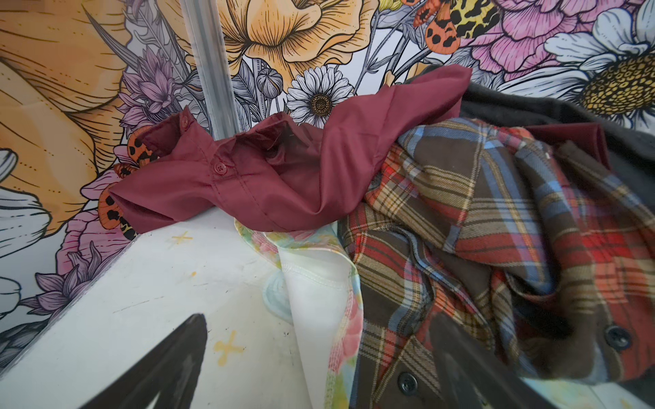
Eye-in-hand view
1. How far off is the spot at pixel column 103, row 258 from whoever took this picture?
283 millimeters or so.
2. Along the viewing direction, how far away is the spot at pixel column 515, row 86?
355 millimeters from the camera.
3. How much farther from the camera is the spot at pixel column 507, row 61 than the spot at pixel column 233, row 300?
Close to 127 millimeters.
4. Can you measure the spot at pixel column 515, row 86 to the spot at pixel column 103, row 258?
About 619 millimeters apart.
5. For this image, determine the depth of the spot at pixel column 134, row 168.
It's about 306 millimeters away.
